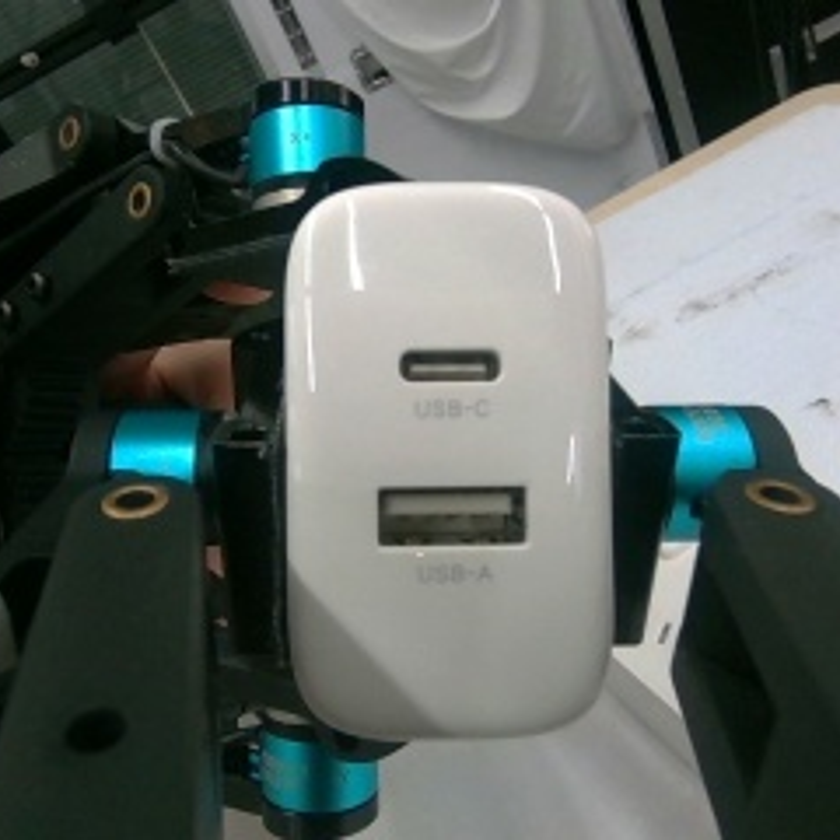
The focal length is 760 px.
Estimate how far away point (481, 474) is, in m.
0.078
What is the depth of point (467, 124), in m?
1.797
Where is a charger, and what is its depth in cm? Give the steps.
Location: (449, 456)
Edge pixels: (448, 183), (448, 736)
Size in the image = 736 - 183 = 553 px
Real size: about 5.7 cm
Distance from the camera = focal length * real size / size in the image = 760 * 5.7 / 553 = 7.8 cm
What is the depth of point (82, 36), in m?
1.191
